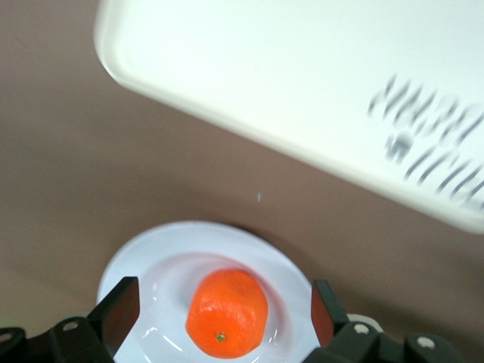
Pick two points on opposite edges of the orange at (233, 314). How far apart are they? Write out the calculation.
Actual size ≈ 6.8 cm
Edges: (191, 303), (266, 323)
Apparent size = sqrt((266 - 191)^2 + (323 - 303)^2) = 78 px
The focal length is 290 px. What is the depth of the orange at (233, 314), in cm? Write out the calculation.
Depth = focal length * actual size / apparent size = 290 * 6.8 / 78 = 25.3 cm
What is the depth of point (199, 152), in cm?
26.9
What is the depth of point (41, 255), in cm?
32.6
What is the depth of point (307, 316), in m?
0.264
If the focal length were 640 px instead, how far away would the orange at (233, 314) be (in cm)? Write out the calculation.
Depth = focal length * actual size / apparent size = 640 * 6.8 / 78 = 55.8 cm
